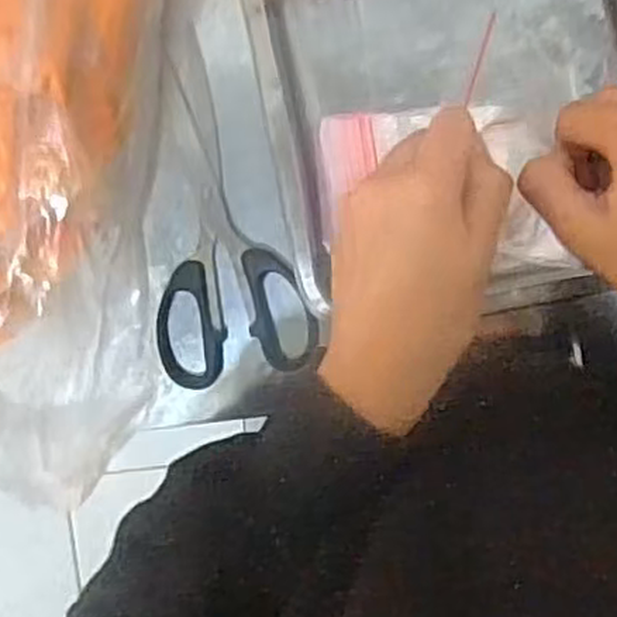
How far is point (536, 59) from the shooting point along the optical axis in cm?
44.2

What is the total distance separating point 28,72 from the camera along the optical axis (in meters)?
0.407

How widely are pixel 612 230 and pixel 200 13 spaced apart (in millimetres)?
280

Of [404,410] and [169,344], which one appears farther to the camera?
[169,344]

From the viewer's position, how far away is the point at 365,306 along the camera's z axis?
311mm

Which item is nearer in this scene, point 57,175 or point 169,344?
point 57,175

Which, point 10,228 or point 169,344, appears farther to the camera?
point 169,344

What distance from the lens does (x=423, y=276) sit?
30.7 centimetres

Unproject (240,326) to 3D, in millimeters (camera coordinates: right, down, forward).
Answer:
(-37, 10, 476)

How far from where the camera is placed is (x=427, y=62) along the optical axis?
45.2 cm

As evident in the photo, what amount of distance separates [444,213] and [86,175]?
20.1cm

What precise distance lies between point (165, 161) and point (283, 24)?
9.8 centimetres

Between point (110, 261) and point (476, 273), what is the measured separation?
22.6 centimetres

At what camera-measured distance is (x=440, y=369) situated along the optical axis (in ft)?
1.021

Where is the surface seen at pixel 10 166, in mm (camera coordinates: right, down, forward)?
(-142, -69, 418)

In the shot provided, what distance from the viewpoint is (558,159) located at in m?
0.299

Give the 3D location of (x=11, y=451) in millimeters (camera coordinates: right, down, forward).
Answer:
(-156, 76, 461)

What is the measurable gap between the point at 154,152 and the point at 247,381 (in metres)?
0.136

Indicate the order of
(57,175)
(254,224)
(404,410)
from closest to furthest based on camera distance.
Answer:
(404,410) < (57,175) < (254,224)

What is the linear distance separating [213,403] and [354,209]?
201 millimetres

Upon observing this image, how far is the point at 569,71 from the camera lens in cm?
43.6

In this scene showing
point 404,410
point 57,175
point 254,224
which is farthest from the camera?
point 254,224

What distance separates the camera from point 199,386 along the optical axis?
47.6cm
